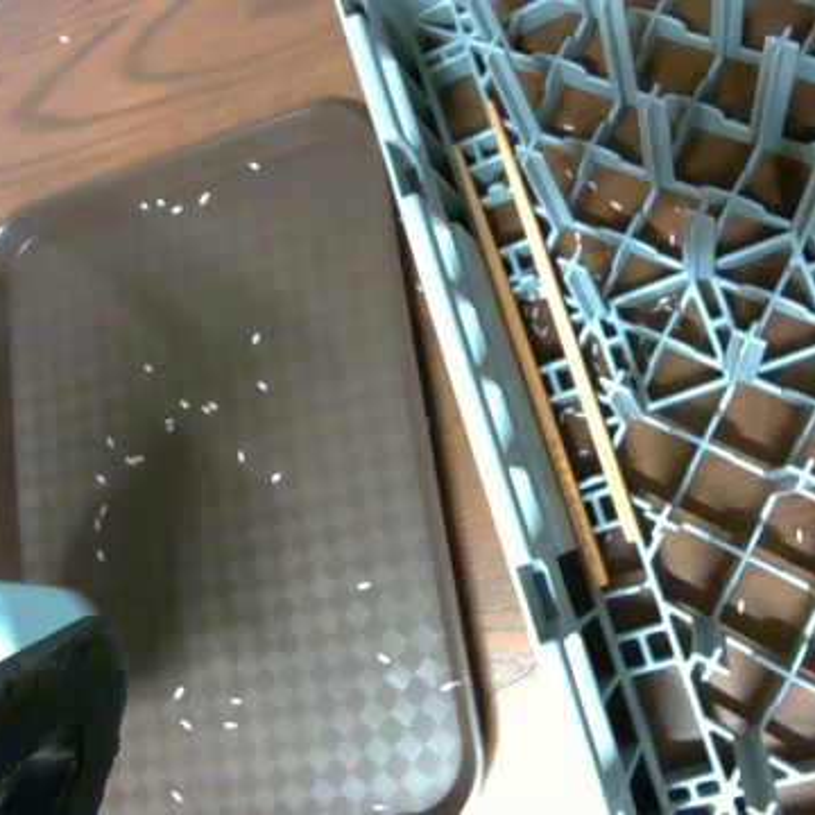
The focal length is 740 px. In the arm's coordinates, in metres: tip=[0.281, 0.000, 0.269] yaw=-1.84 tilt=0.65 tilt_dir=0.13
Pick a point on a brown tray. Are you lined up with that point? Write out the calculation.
Brown tray: pixel (272, 589)
Spot straight below the gripper: (642, 567)
Error right in the image ≈ -0.205 m
Error up in the image ≈ -0.018 m
Image right, in the arm's axes = (cos(yaw), sin(yaw)) = (cos(-1.84), sin(-1.84)) = (-0.266, -0.964)
Image up, in the arm's axes = (-sin(yaw), cos(yaw)) = (0.964, -0.266)
Move = error right × image right + error up × image up = -0.205 × (-0.266, -0.964) + (-0.018) × (0.964, -0.266) = (0.037, 0.202) m
Goal = tip + move = (0.281, 0.000) + (0.037, 0.202) = (0.318, 0.202) m
Distance to move = √(0.037² + 0.202²) = 0.205 m
Lined up (within 0.02 m)? 0.205 ≥ 0.02, so no
